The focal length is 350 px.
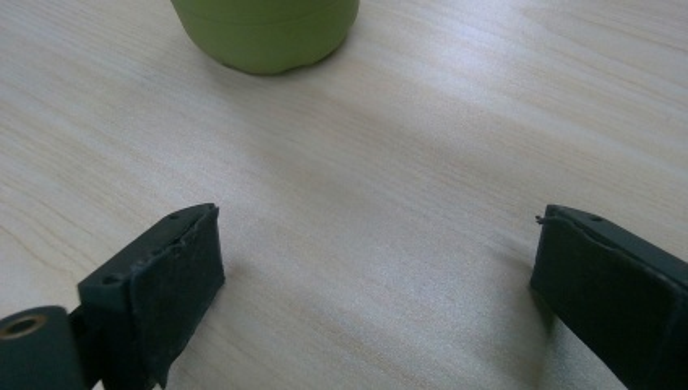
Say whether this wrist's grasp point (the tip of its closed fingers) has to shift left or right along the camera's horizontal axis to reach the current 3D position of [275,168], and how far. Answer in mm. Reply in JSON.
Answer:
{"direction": "left", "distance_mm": 32}

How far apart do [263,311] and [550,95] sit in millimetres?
128

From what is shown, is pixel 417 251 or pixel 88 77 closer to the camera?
pixel 417 251

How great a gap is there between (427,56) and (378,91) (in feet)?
0.093

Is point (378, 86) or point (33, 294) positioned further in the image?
point (378, 86)

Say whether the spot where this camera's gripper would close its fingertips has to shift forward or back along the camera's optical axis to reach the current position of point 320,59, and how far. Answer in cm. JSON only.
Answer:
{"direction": "forward", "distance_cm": 3.0}

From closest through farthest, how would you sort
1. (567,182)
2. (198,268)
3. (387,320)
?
(198,268) → (387,320) → (567,182)

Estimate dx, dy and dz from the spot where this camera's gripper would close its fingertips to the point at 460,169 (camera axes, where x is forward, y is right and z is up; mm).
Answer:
(6, 30, 15)

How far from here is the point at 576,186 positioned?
0.116 metres

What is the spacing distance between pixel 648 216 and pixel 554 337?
0.175 feet

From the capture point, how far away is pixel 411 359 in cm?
9.2

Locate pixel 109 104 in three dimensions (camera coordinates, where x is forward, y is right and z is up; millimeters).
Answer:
(132, -88, 34)

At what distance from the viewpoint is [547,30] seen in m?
0.151

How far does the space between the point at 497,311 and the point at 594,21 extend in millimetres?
138

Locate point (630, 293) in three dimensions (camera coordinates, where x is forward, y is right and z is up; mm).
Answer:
(60, 50, -17)

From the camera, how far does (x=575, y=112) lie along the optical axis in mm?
130

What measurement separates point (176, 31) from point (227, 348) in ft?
0.430

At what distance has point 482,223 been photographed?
0.110 metres

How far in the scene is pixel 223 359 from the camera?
0.092 meters

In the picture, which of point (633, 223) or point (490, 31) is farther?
point (490, 31)

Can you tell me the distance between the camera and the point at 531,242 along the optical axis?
10.7 centimetres

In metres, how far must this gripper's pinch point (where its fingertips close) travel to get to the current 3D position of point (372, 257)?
0.014

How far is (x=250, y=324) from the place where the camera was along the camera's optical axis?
9.6 centimetres

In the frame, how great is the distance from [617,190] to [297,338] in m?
0.112

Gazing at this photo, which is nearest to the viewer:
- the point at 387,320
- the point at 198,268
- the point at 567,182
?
the point at 198,268

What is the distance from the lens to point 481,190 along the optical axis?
0.115 m

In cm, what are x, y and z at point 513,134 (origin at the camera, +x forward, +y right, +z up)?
(12.5, 6.1, 2.2)
